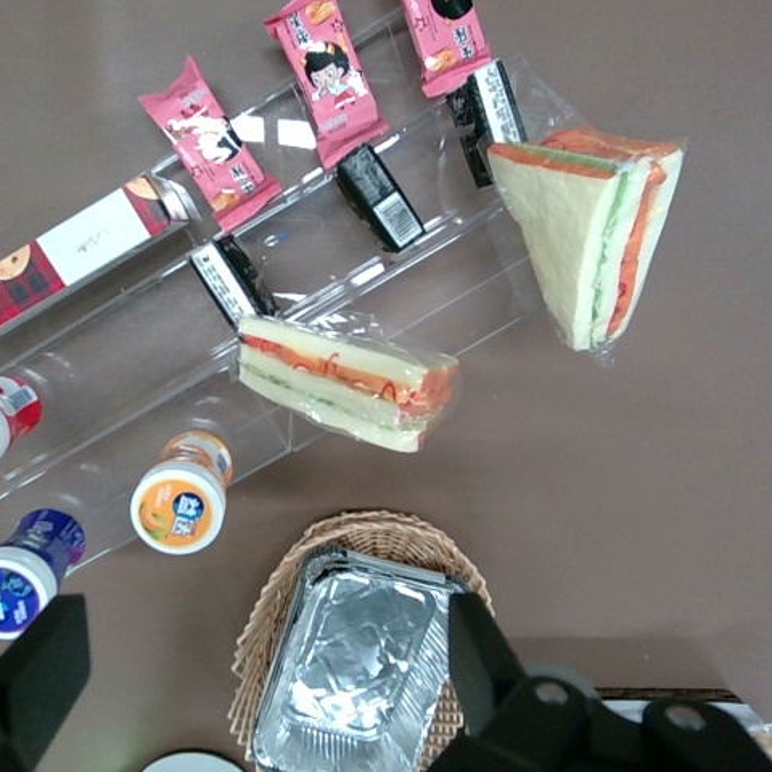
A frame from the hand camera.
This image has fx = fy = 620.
Q: If a gripper meant to grasp the rightmost of the black packet at 375,197 or the sandwich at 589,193 in the image slipped onto the other one, which did it end up grasping?
A: the black packet
Q: If the arm was aimed at the sandwich but stopped at the black packet at 375,197, on which side of its target did it miss, left or right?
A: left
